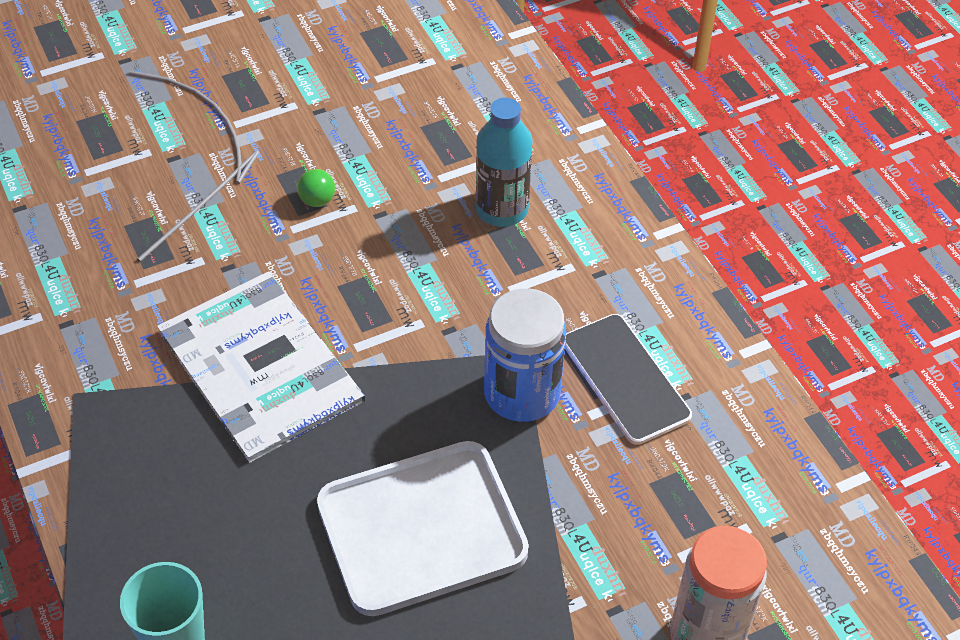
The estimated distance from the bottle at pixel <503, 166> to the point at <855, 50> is 181 cm.
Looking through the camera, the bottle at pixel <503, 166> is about 154 cm away.
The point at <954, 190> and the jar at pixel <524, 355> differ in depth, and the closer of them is the jar at pixel <524, 355>.
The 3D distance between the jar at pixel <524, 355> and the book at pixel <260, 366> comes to 27 cm.
